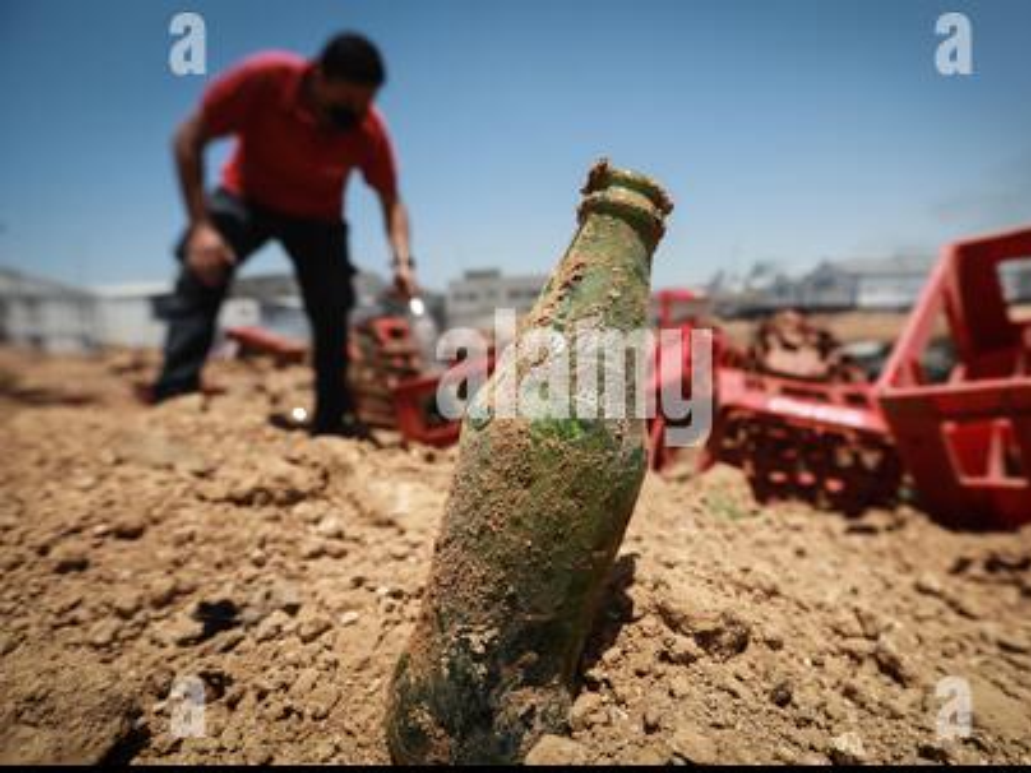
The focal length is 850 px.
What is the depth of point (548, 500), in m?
0.232
